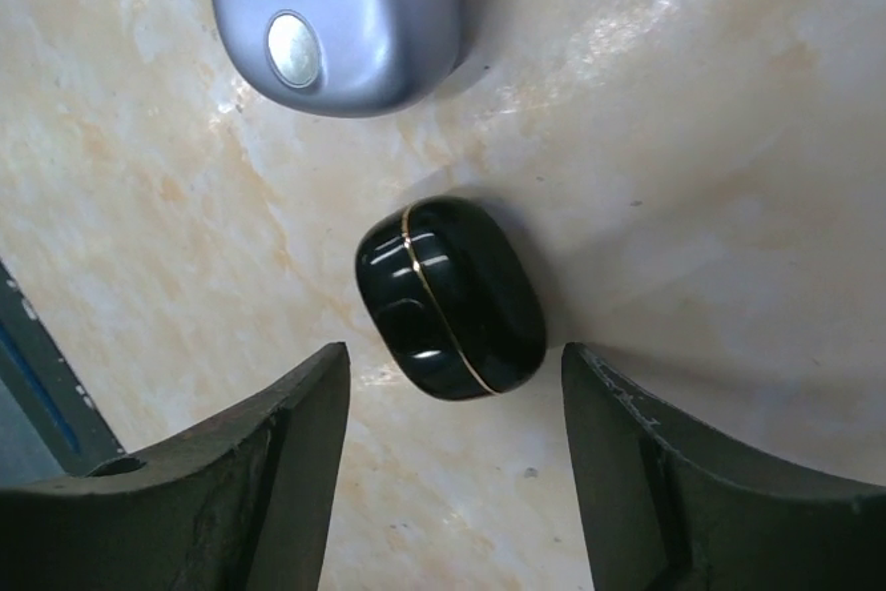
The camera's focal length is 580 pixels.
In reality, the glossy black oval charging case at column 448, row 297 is 0.041 m wide.
